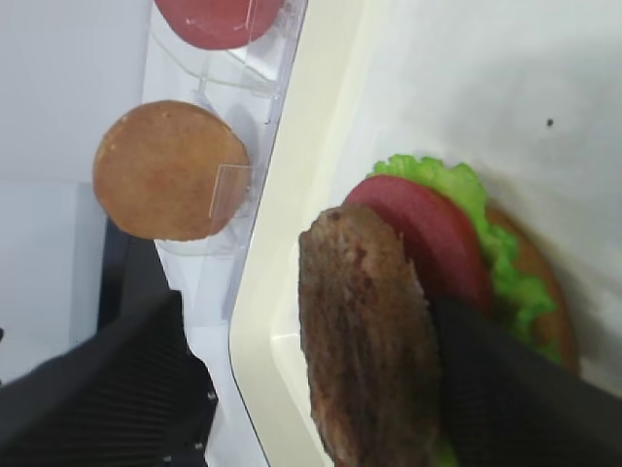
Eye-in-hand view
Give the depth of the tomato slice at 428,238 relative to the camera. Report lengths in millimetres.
136 millimetres

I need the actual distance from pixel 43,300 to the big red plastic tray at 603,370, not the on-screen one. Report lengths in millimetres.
Not in frame

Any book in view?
No

